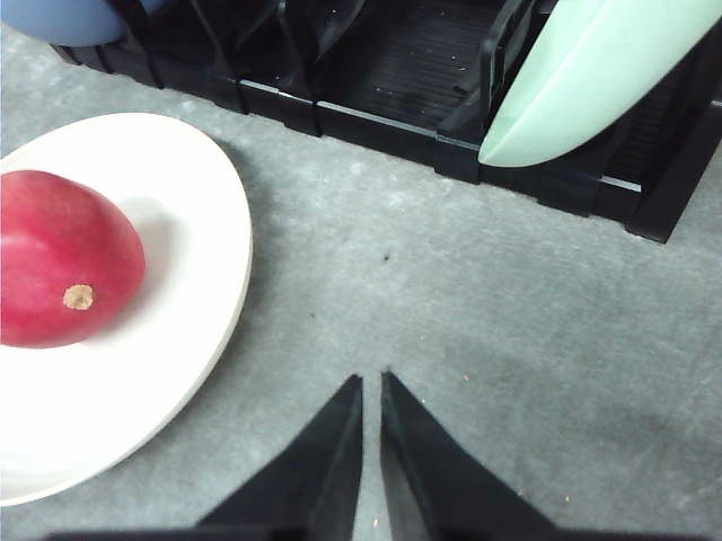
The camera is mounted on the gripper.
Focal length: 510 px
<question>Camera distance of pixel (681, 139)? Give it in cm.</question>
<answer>Approximately 16.7 centimetres.</answer>
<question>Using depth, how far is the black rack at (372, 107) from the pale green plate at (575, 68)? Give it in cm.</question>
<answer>Approximately 16.2 centimetres.</answer>
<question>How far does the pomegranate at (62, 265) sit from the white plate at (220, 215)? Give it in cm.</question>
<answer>Approximately 7.7 centimetres.</answer>
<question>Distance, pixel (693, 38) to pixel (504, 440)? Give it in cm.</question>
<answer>Approximately 14.1 centimetres.</answer>
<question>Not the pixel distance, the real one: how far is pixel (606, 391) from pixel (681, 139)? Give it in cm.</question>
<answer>Approximately 9.2 centimetres.</answer>
